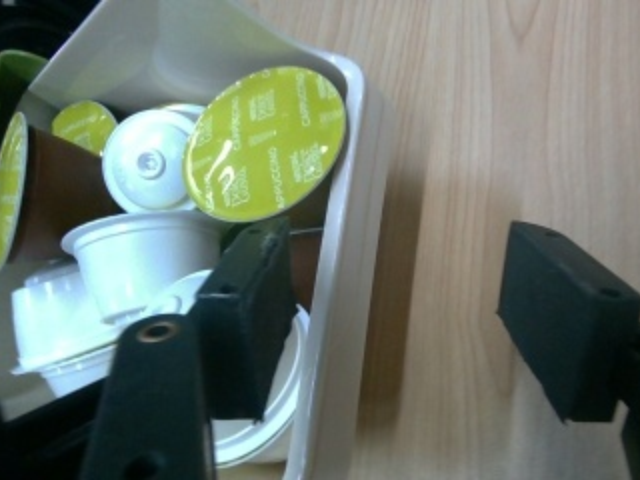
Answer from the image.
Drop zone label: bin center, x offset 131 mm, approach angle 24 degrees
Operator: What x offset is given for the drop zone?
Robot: The x offset for the drop zone is 131 mm.
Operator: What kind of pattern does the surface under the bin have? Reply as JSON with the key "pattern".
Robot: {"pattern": "wood grain"}
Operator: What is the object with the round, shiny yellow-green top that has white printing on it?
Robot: It is a coffee capsule with a foil lid.
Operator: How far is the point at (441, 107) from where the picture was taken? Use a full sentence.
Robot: Seen from the camera, the point at (441, 107) lies at a depth of 7.0 inches.
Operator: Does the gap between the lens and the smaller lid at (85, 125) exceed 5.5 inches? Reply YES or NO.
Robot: YES.
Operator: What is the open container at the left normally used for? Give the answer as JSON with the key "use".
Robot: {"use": "storing or holding small items"}
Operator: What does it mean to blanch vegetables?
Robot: Boil them briefly, then cool them in ice water.
